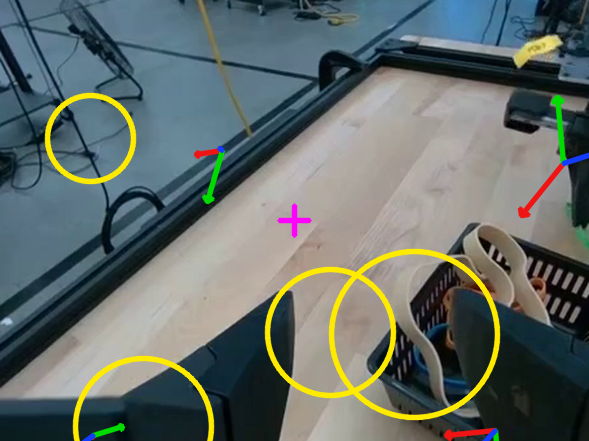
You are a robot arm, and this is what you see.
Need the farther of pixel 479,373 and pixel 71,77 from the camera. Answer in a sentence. The more distant is pixel 71,77.
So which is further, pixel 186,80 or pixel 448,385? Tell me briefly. Probably pixel 186,80.
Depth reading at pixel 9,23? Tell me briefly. About 331 cm from the camera.
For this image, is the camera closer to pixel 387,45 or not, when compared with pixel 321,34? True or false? True
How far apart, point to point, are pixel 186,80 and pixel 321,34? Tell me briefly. 129 cm
